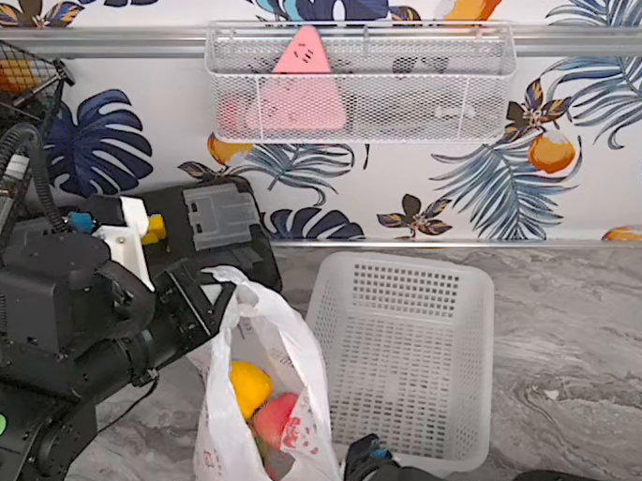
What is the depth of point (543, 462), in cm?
97.9
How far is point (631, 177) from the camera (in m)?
1.17
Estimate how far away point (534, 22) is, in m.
0.94
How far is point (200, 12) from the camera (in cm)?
93.4
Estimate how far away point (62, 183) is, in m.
1.19
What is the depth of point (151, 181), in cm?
116.4
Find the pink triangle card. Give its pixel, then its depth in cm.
(301, 90), 94.7 cm
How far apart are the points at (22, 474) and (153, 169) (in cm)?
82.0
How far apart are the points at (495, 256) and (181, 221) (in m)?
0.55
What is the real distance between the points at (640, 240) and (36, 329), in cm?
113.2
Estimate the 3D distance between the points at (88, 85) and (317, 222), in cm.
43.1
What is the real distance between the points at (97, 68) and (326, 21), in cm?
34.0
